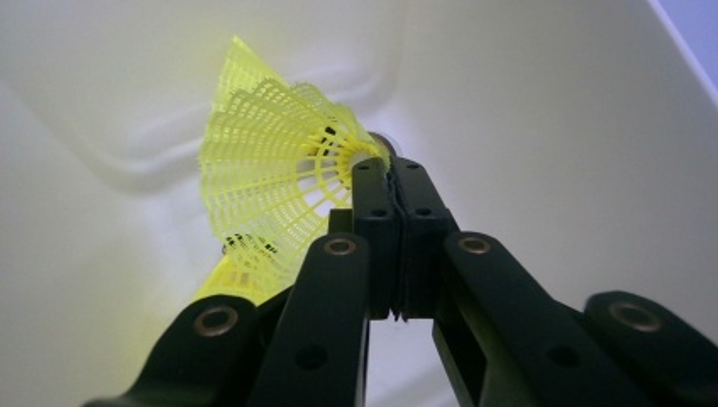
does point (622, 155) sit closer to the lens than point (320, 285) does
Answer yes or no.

No

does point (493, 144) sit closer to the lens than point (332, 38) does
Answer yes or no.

Yes

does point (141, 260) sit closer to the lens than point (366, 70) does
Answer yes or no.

Yes

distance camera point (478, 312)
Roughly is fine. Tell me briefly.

6 cm, roughly.

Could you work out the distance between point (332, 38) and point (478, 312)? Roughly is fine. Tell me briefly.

roughly 19 cm

